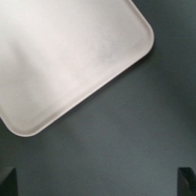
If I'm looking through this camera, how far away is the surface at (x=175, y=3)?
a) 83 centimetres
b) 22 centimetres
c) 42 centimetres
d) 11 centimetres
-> c
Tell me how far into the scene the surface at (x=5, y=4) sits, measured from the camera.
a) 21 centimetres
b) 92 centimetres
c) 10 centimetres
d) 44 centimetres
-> d
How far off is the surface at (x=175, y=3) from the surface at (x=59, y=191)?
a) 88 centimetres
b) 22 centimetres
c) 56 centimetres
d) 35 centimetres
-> d
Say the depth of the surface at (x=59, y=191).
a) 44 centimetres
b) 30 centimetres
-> a
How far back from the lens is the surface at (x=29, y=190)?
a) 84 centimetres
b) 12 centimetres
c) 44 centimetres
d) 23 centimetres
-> c
